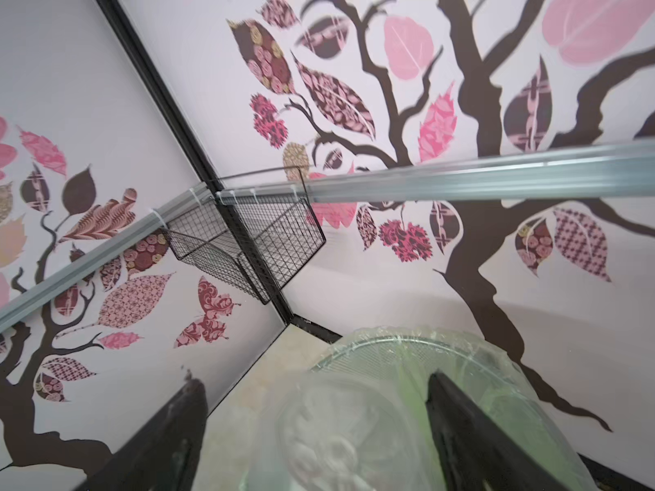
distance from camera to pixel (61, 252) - 50.7 centimeters.
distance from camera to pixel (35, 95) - 45.5 centimeters.
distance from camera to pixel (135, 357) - 62.1 centimeters.
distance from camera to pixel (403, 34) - 25.7 centimeters.
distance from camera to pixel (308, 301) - 77.4 centimeters.
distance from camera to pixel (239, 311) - 79.2 centimeters.
